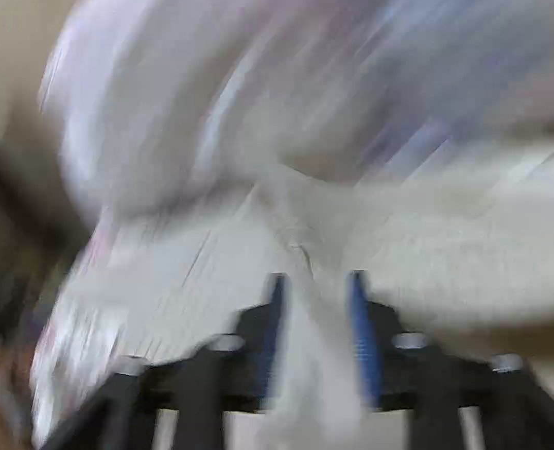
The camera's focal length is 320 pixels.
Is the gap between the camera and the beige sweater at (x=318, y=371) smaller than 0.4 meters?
Yes
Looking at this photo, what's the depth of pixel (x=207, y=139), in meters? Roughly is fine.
Pixel (x=207, y=139) sits 0.30 meters from the camera.
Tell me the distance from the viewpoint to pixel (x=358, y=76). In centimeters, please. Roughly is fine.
The distance between the lens and pixel (x=358, y=76) is 22 centimeters.
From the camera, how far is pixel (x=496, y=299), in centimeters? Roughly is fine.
Pixel (x=496, y=299) has a depth from the camera of 15 centimeters.
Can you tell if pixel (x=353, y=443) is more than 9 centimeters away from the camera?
Yes
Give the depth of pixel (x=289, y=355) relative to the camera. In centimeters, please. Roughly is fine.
In this image, the depth of pixel (x=289, y=355) is roughly 21 centimeters.
